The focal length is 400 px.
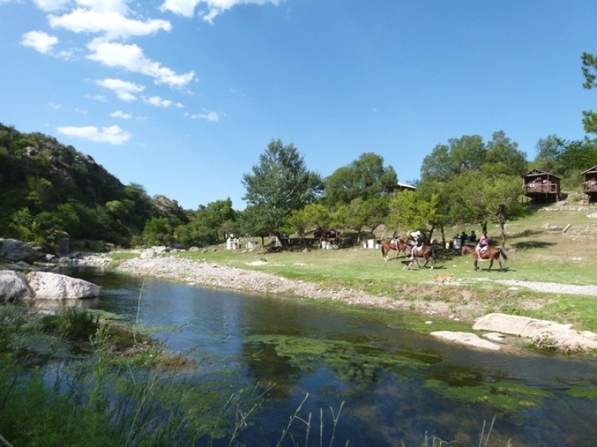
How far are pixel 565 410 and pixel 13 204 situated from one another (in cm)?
9251

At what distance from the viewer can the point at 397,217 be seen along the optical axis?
128ft

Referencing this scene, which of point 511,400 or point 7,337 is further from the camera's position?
point 511,400

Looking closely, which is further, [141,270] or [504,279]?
[141,270]

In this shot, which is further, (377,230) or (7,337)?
(377,230)

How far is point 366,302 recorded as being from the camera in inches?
915

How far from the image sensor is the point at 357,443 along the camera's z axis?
7555 mm

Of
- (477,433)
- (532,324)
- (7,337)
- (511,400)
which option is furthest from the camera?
(532,324)

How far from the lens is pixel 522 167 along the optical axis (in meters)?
79.9

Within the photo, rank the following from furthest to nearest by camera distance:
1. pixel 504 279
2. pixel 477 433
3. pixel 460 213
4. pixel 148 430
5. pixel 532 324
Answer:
1. pixel 460 213
2. pixel 504 279
3. pixel 532 324
4. pixel 477 433
5. pixel 148 430

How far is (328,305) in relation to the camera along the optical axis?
909 inches

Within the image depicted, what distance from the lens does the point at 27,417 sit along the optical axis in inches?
167

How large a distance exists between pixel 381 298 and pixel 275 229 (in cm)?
3536

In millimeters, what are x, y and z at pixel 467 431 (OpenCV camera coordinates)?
(3366, 4153, 8016)

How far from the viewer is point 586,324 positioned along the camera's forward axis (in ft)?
51.4

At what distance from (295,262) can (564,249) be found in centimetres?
2447

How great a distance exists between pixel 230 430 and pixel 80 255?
66083mm

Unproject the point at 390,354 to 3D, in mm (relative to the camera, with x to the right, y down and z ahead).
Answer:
(3066, 4357, 13391)

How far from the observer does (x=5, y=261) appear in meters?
37.1

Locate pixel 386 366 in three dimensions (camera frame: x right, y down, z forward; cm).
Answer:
(262, 429, 1203)

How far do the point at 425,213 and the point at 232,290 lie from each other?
1963cm

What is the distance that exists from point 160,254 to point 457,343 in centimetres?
5710

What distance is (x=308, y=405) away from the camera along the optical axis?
9047 millimetres
